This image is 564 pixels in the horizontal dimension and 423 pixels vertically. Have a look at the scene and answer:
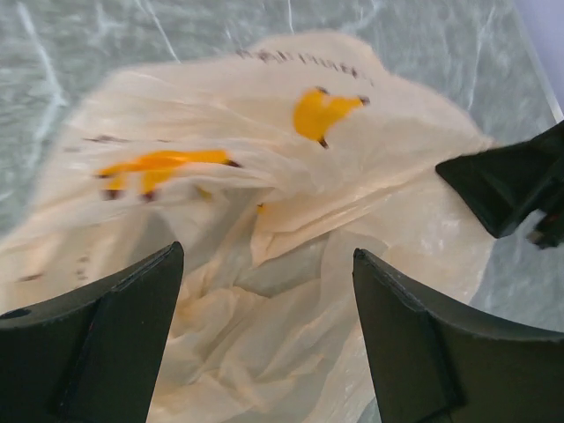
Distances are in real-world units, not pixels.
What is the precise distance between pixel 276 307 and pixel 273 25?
0.303m

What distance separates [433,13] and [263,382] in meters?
0.505

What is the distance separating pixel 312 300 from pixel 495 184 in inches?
6.88

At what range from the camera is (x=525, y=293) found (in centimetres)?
42.4

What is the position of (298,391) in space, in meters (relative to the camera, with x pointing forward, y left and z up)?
(0.302, -0.016, -0.157)

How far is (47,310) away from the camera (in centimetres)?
7.9

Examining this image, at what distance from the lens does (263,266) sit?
313 mm

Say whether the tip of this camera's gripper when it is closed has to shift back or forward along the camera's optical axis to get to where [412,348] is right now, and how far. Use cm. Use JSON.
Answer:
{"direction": "back", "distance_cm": 6.7}

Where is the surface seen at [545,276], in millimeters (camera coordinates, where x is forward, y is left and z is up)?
(439, -341, -81)

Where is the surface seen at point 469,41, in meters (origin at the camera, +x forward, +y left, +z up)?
(0.480, -0.265, 0.242)

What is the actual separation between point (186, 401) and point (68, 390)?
0.231 m

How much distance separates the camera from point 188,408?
269 mm

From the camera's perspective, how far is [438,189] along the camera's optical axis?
1.026ft

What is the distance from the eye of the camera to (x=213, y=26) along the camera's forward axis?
358 millimetres

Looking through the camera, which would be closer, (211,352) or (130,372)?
(130,372)

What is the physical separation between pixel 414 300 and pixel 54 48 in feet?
1.192

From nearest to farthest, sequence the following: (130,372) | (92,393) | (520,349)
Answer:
(520,349) → (92,393) → (130,372)

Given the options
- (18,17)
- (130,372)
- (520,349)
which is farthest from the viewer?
(18,17)

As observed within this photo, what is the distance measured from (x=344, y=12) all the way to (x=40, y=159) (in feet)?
1.204

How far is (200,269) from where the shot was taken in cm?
29.7

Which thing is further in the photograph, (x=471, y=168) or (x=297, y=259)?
(x=297, y=259)

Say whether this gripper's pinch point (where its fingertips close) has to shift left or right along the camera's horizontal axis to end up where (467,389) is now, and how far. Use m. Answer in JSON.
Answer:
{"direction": "right", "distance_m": 0.039}

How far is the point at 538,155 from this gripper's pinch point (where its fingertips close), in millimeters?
183

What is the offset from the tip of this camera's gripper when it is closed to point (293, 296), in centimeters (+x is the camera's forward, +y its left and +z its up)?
(16.4, -1.8, -5.8)

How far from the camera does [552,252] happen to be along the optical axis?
1.482 feet

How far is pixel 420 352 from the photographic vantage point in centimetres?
7.7
